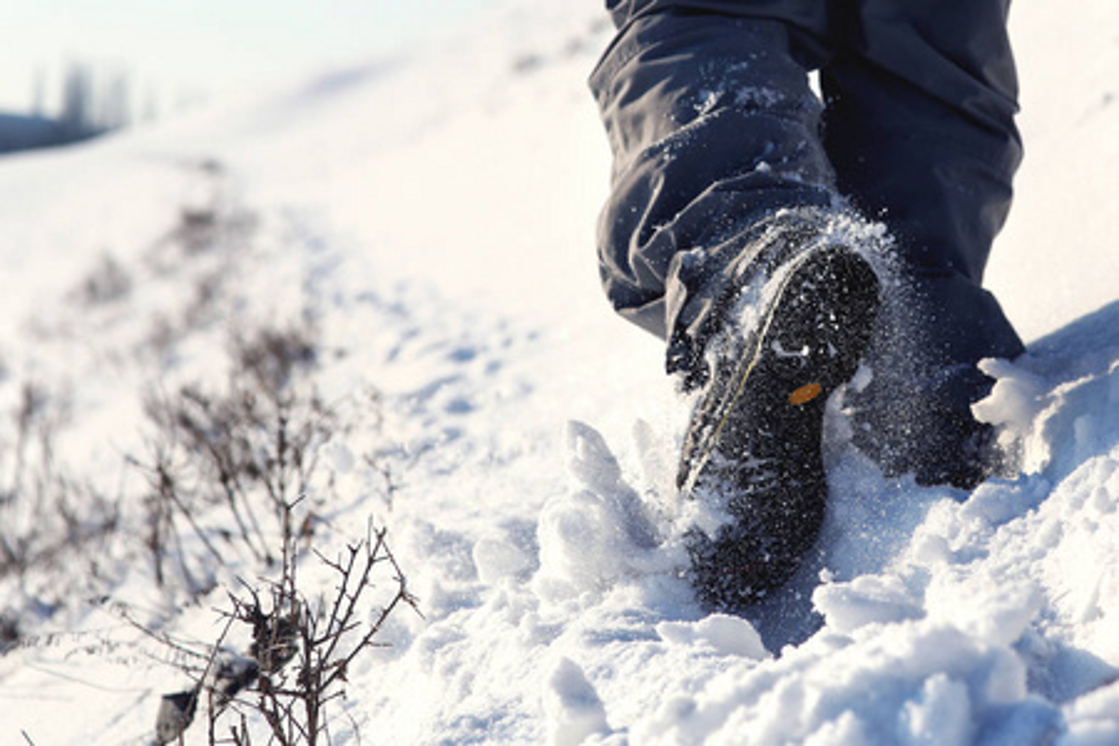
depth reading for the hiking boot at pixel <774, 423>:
103 cm
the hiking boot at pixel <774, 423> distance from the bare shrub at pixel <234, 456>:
98 cm
